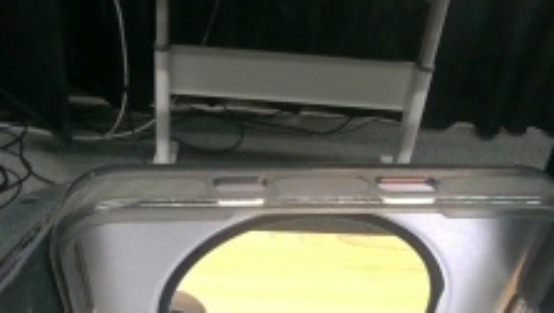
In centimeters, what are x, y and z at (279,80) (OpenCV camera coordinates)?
(0.6, -22.3, 162.9)

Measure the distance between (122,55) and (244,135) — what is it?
0.509 metres

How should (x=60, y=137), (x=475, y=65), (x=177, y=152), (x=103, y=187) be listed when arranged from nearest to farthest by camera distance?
1. (x=103, y=187)
2. (x=60, y=137)
3. (x=177, y=152)
4. (x=475, y=65)

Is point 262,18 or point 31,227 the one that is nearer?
point 31,227

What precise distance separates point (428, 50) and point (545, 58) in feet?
2.466

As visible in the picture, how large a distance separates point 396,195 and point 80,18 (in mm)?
1769

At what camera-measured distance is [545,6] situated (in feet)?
6.427

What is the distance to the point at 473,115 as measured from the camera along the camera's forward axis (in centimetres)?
218.5

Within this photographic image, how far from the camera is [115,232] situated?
7.5cm

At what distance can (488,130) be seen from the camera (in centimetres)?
219.9

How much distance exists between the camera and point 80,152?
1756mm

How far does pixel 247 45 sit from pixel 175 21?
0.224 m

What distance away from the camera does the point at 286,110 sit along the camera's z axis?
211.2cm

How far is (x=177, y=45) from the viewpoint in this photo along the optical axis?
1.561 m

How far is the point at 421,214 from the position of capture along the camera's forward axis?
0.078 m

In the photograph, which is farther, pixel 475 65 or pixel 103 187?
pixel 475 65

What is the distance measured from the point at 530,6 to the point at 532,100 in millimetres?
376

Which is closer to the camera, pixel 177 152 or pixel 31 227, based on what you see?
pixel 31 227

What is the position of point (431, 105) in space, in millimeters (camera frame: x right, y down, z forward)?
(605, -198, 2162)

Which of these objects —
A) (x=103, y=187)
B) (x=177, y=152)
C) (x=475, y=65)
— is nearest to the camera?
(x=103, y=187)

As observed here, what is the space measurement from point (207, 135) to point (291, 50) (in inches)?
18.26

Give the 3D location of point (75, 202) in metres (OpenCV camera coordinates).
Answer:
(-0.028, 0.006, 0.074)

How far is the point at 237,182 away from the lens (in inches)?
2.99
